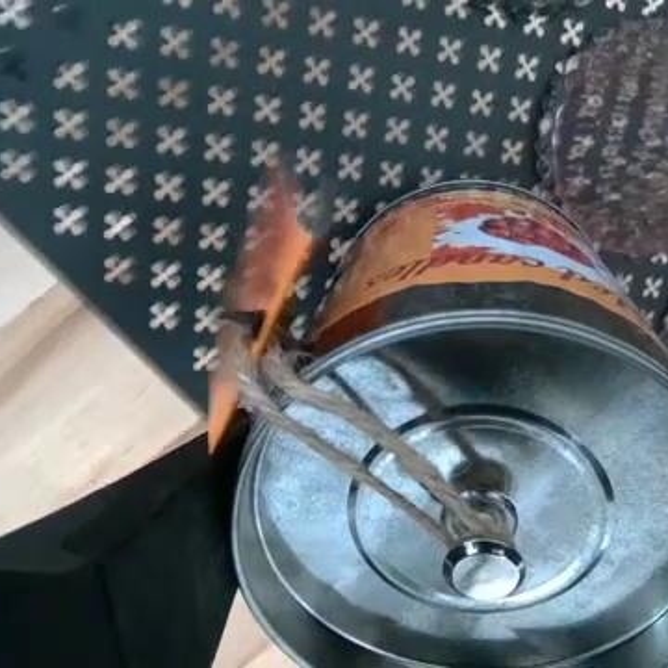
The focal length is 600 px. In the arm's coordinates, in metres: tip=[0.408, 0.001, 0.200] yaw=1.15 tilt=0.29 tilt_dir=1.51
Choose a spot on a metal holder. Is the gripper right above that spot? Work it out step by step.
Metal holder: pixel (492, 462)
Going straight down, the gripper lands at: (476, 444)
Error right in the image ≈ -0.006 m (measured parallel to the ground, though from here the point appears right of the landing spot)
Error up in the image ≈ 0.007 m (measured parallel to the ground, though from here the point appears below the landing spot)
Image right, in the arm's axes = (cos(yaw), sin(yaw)) = (cos(1.15), sin(1.15)) = (0.408, 0.913)
Image up, in the arm's axes = (-sin(yaw), cos(yaw)) = (-0.913, 0.408)
Move = error right × image right + error up × image up = -0.006 × (0.408, 0.913) + 0.007 × (-0.913, 0.408) = (-0.009, -0.003) m
Target = tip + move = (0.408, 0.001) + (-0.009, -0.003) = (0.399, -0.002) m
Length of the move = √((-0.009)² + (-0.003)²) = 0.009 m
Lined up (within 0.02 m)? 0.009 < 0.02, so yes
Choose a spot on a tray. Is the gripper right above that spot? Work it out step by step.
Tray: pixel (101, 167)
Going straight down, the gripper lands at: (476, 444)
Error right in the image ≈ -0.071 m
Error up in the image ≈ 0.051 m
Image right, in the arm's axes = (cos(yaw), sin(yaw)) = (cos(1.15), sin(1.15)) = (0.408, 0.913)
Image up, in the arm's axes = (-sin(yaw), cos(yaw)) = (-0.913, 0.408)
Move = error right × image right + error up × image up = -0.071 × (0.408, 0.913) + 0.051 × (-0.913, 0.408) = (-0.076, -0.044) m
Target = tip + move = (0.408, 0.001) + (-0.076, -0.044) = (0.332, -0.043) m
Length of the move = √((-0.076)² + (-0.044)²) = 0.088 m
Lined up (within 0.02 m)? 0.088 ≥ 0.02, so no
